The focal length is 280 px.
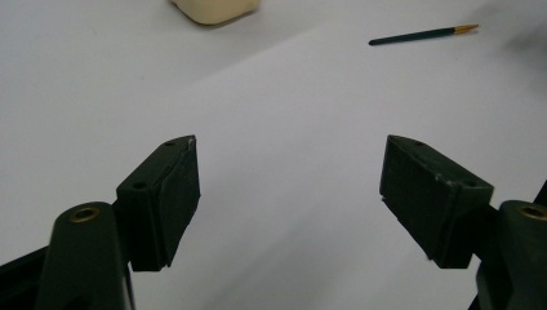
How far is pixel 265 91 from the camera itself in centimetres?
23.4

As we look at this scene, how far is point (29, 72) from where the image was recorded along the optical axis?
0.216 m

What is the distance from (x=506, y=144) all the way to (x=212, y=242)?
250mm

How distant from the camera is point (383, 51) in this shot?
0.285 meters

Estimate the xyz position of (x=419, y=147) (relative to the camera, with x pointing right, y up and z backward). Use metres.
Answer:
(0.049, 0.002, -0.092)

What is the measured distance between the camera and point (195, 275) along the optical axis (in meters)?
0.150

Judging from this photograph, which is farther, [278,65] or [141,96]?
[278,65]

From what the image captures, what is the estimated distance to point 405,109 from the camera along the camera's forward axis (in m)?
0.242

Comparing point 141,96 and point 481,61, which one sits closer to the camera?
point 141,96

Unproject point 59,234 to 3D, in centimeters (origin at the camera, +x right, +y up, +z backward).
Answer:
(-4.7, -1.8, -6.2)

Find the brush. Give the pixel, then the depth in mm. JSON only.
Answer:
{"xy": [422, 35], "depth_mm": 304}

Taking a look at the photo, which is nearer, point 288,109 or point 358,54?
point 288,109

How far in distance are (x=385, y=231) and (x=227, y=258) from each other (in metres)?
0.100

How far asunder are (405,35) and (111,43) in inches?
11.61

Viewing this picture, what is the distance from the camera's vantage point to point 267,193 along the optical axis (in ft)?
0.598

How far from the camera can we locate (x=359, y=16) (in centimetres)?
31.7

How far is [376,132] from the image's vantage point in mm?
223

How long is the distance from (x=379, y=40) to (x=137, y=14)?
0.811 ft
